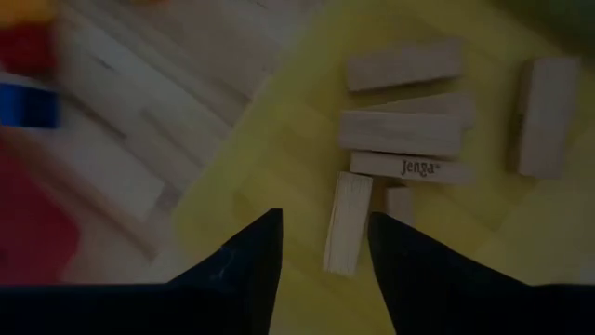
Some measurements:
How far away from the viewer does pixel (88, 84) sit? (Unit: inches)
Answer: about 9.9 in
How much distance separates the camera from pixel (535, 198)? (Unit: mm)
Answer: about 207 mm
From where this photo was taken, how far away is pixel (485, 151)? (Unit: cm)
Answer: about 20.9 cm
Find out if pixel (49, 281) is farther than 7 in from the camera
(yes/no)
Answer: yes
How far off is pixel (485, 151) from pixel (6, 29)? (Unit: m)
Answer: about 0.373 m
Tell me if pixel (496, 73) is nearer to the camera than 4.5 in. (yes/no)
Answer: no
